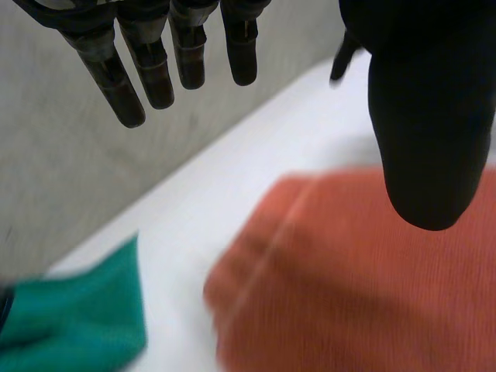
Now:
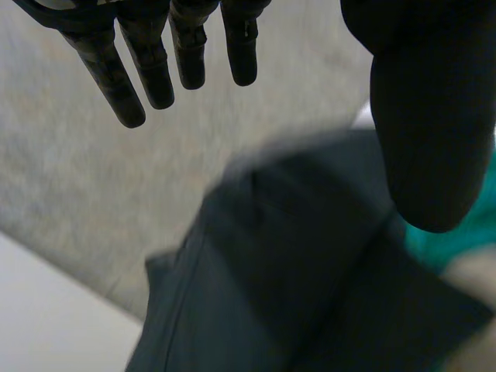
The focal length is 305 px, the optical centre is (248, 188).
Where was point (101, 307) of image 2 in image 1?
out of view
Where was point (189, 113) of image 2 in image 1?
out of view
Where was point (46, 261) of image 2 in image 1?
out of view
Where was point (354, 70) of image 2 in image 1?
[136, 166]
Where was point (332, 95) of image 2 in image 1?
[109, 185]
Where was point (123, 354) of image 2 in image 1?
out of view
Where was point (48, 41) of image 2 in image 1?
out of view
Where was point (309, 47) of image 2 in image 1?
[91, 140]
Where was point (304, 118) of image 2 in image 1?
[76, 202]
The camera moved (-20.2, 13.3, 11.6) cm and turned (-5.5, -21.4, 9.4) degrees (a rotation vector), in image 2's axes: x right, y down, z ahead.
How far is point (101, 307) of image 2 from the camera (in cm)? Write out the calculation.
Match in image 1: out of view, so can't triangulate
Depth ~ 49.5 cm
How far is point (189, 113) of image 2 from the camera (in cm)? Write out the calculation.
Match in image 1: out of view, so can't triangulate
Depth ~ 51.6 cm
